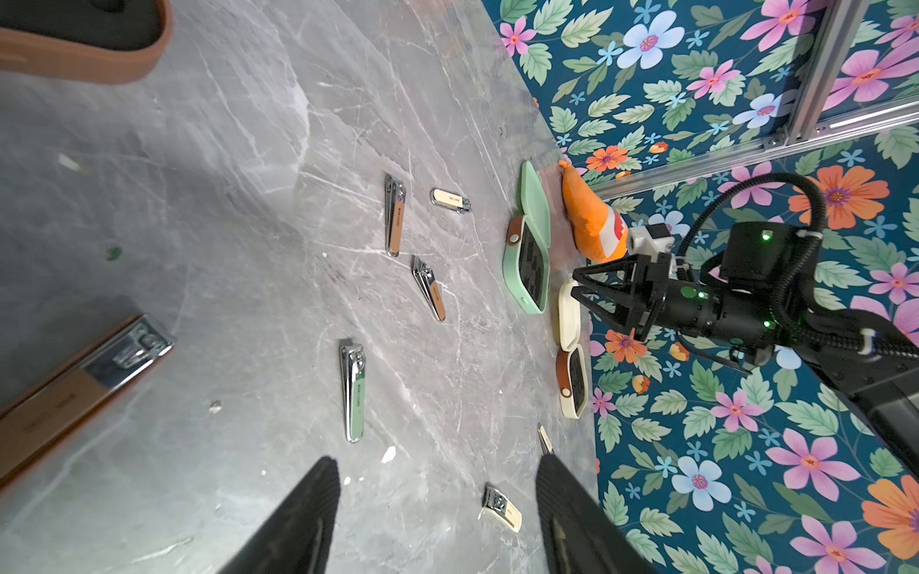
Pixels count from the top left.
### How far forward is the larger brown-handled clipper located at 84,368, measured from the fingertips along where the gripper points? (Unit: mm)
about 22mm

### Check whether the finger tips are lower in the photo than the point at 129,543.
no

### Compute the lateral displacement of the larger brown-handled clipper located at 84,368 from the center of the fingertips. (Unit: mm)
120mm left

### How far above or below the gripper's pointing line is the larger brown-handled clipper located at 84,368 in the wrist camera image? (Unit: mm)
18mm up

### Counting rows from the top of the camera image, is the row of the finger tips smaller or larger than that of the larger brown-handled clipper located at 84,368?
larger

